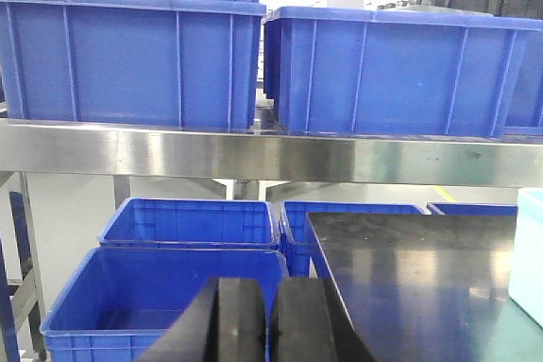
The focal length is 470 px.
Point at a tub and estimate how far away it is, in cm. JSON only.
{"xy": [542, 254], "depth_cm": 37.2}
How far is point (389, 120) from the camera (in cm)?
64.9
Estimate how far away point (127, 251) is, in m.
1.002
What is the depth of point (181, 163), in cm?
58.0
